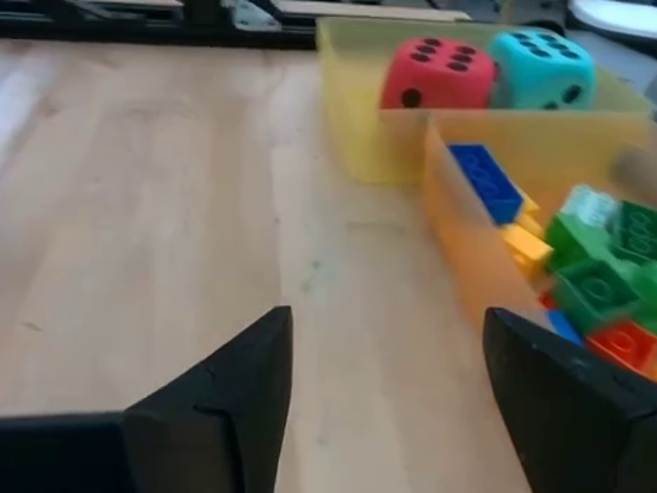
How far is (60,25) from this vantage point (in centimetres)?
48.9

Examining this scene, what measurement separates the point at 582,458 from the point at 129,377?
211 mm

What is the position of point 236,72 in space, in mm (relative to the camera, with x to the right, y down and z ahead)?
(-96, -182, 478)

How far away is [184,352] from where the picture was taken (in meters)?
0.24

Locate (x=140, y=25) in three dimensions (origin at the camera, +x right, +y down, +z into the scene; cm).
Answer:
(-20.2, -23.8, 49.9)

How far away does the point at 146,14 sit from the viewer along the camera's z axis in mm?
520

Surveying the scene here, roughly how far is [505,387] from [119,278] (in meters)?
0.24

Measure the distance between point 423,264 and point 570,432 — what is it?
22.8cm

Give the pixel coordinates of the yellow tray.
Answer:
[355,108]

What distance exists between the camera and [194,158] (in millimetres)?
362

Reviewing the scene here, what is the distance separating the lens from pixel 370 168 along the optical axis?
0.34 meters

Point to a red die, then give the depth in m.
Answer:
(439, 72), 0.327 m

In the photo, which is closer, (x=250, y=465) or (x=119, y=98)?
(x=250, y=465)

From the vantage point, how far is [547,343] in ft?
0.27

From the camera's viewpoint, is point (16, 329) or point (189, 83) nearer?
point (16, 329)

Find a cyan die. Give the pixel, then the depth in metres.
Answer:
(542, 67), 0.355 metres

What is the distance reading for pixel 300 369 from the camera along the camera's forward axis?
0.24 m

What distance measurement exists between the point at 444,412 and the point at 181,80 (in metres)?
0.39

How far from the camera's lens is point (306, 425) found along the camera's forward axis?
21.5cm

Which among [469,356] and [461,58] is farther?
[461,58]
